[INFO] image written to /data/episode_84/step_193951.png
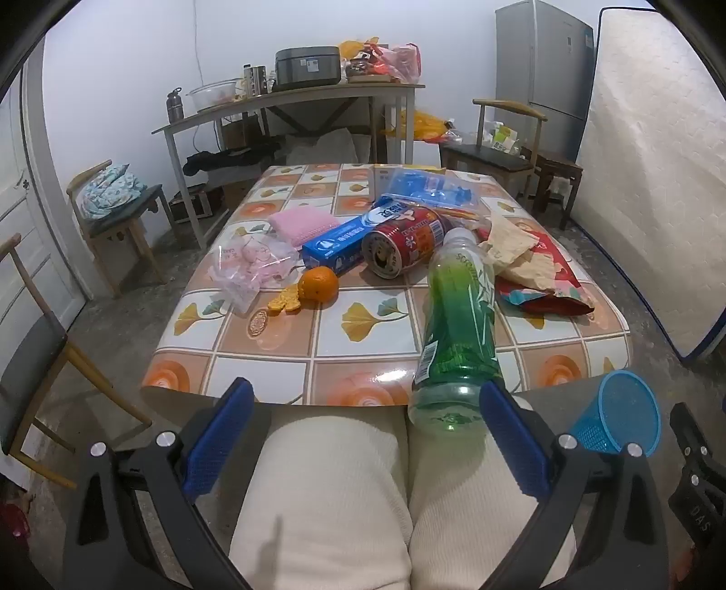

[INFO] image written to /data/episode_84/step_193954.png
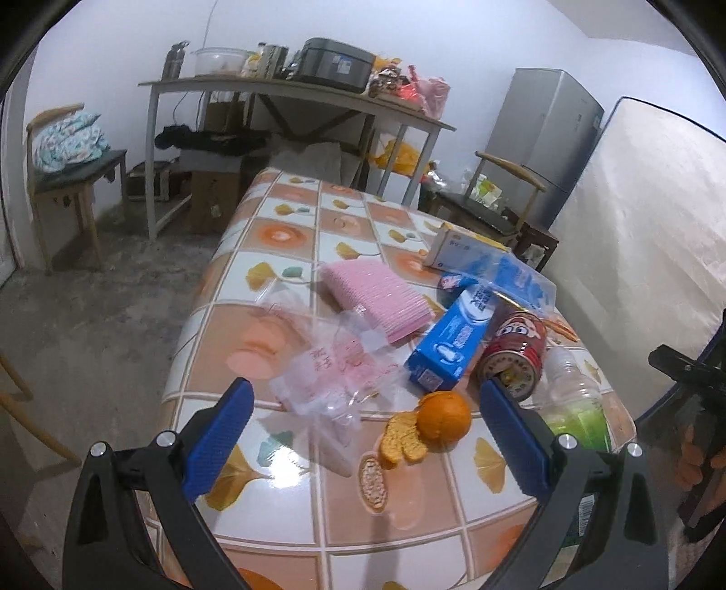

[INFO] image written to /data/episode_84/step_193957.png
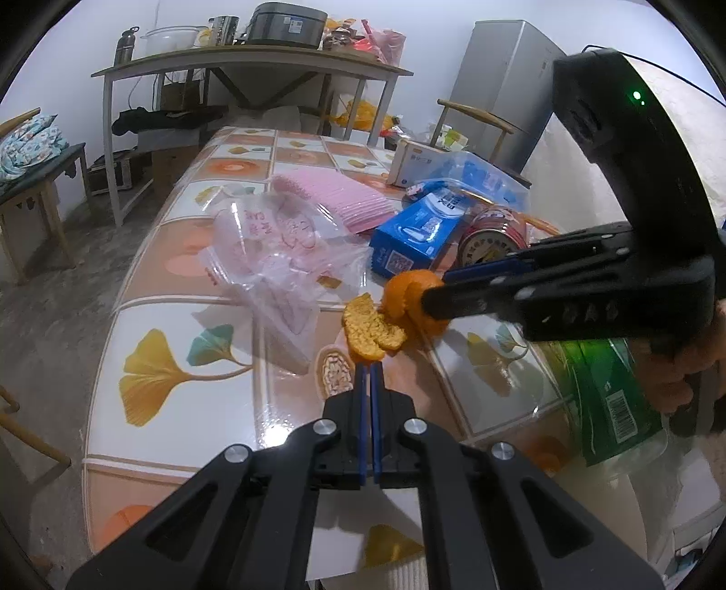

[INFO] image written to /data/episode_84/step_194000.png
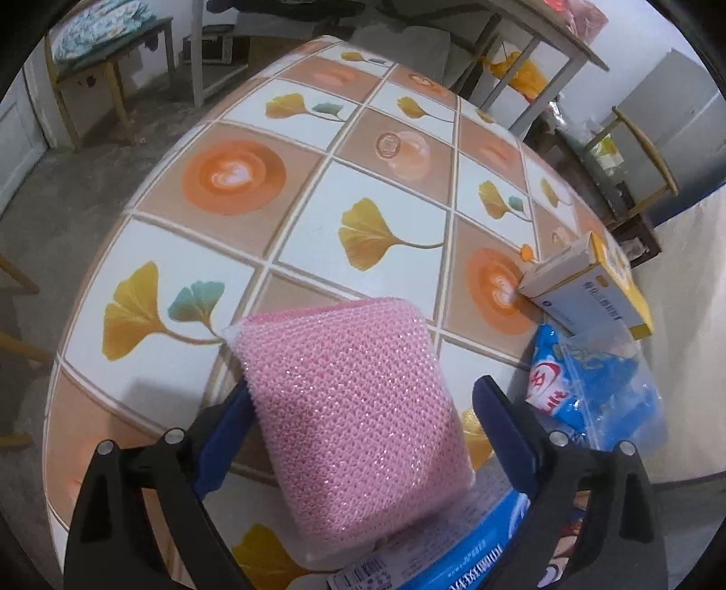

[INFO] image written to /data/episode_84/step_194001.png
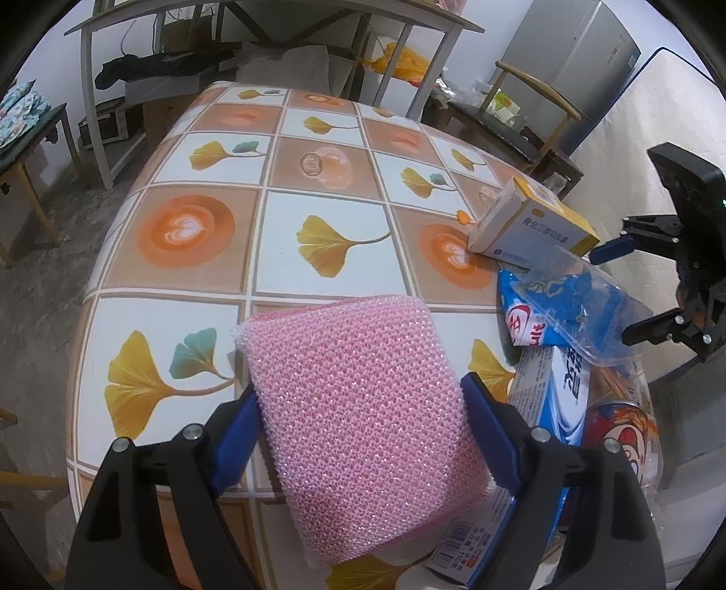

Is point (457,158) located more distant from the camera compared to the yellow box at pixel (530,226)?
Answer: Yes.
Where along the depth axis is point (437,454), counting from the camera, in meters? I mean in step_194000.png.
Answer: 0.097
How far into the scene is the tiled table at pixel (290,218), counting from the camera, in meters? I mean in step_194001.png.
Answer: 0.177
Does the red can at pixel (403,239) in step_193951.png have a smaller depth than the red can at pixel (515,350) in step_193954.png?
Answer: No.
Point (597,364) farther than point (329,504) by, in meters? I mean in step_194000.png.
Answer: 0.048
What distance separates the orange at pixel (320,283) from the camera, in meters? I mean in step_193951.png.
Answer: 0.297
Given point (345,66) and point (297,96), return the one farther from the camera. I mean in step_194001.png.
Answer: point (345,66)
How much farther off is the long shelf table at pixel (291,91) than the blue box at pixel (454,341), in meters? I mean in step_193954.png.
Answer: 0.465
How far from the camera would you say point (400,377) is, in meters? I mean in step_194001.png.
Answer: 0.102
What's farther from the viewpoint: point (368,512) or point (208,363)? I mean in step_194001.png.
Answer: point (208,363)
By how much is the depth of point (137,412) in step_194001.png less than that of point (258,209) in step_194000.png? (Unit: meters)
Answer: 0.056
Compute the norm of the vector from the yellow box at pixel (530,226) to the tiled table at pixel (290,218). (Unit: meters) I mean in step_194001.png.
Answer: 0.182
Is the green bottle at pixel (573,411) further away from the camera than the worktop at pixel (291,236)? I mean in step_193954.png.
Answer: No.
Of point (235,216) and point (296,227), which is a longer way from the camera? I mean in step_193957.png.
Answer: point (296,227)
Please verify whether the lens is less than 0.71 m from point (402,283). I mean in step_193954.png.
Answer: Yes.
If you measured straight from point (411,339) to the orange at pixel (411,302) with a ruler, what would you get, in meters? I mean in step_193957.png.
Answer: 0.025
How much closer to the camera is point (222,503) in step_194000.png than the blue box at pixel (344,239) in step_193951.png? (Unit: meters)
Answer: 0.254
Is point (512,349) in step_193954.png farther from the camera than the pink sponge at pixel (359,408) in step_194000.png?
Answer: Yes.
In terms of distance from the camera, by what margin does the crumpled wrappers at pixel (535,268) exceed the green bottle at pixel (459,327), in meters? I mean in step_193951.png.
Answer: 0.104
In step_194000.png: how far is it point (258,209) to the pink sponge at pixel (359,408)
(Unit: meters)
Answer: 0.117
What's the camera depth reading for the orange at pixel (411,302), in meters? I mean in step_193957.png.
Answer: 0.163
